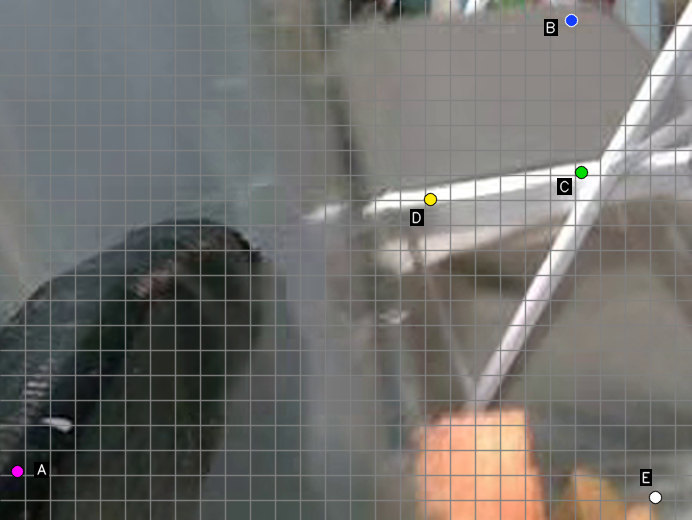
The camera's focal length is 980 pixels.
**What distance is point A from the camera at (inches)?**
about 2.6 in

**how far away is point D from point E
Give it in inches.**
about 17.2 in

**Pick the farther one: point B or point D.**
point B

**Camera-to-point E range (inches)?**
about 39.3 in

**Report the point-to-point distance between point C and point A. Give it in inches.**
about 30.6 in

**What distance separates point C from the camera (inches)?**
about 31.7 in

